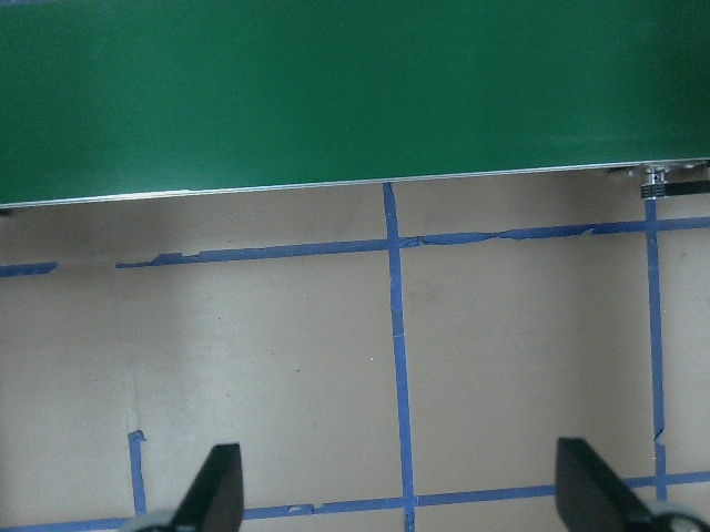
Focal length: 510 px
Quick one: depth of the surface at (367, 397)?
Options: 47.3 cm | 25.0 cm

47.3 cm

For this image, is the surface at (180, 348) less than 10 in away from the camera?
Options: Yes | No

No

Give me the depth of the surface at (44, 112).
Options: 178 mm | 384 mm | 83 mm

384 mm

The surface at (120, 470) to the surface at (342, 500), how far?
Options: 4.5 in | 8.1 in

8.1 in

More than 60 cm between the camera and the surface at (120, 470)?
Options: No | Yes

No

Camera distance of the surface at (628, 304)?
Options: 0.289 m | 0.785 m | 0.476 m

0.476 m

